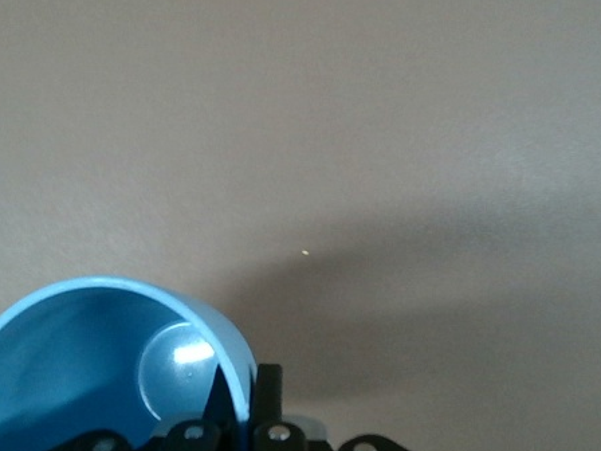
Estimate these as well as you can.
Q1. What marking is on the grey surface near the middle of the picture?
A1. a tiny pale speck

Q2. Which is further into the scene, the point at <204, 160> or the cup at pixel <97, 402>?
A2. The point at <204, 160>.

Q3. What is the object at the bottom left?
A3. a blue cup

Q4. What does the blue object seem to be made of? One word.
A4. plastic

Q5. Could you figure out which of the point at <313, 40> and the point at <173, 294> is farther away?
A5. The point at <313, 40>.

